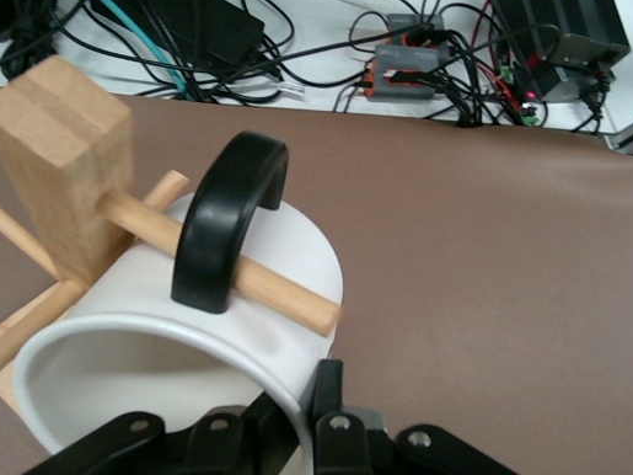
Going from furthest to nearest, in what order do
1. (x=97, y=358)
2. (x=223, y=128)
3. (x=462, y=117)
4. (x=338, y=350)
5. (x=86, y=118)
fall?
(x=462, y=117)
(x=223, y=128)
(x=338, y=350)
(x=97, y=358)
(x=86, y=118)

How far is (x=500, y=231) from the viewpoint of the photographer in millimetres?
588

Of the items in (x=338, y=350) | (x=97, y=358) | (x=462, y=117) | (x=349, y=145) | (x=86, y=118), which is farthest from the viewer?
(x=462, y=117)

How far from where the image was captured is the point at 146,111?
0.508m

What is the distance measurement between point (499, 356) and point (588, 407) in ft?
0.406

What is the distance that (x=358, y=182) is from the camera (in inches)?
21.77

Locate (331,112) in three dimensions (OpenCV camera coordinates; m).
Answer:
(0.018, -0.153, 0.579)

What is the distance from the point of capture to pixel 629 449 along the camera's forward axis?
1.731 feet

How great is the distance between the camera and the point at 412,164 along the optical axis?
586 mm

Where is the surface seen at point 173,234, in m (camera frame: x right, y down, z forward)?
(-0.044, -0.001, 0.150)

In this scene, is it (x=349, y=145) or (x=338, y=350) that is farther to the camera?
(x=349, y=145)

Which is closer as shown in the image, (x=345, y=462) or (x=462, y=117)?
(x=345, y=462)

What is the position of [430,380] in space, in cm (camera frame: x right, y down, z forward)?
(11.8, 14.8, 49.0)

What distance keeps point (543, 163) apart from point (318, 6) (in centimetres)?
38.5

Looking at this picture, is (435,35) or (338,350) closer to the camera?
(338,350)

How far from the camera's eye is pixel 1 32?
0.492 meters

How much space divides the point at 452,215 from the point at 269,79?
0.280 metres

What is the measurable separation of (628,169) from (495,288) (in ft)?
1.142

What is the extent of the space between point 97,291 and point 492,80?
0.684 metres

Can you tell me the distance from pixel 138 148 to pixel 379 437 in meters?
0.442

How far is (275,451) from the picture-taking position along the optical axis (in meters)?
0.111

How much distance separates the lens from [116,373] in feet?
0.602

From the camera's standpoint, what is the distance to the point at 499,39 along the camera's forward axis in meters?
0.714
